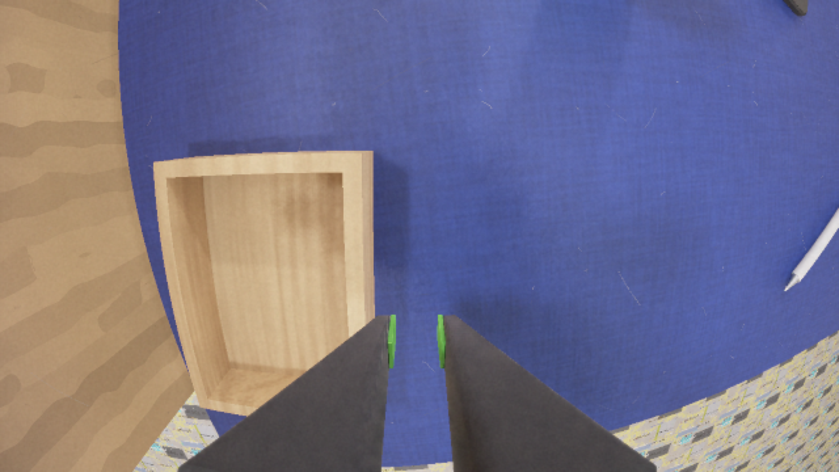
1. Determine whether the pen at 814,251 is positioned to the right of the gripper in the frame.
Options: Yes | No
Yes
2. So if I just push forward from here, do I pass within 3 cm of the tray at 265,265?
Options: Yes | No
No
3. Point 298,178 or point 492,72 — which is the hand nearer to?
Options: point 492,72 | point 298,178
point 298,178
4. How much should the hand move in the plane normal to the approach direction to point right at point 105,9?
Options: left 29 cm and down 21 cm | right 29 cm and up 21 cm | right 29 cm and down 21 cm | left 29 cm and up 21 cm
left 29 cm and up 21 cm
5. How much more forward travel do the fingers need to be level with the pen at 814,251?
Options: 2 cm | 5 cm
5 cm
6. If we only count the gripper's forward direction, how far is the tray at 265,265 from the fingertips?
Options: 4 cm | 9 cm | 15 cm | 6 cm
6 cm
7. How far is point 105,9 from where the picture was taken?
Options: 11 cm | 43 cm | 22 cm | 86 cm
22 cm
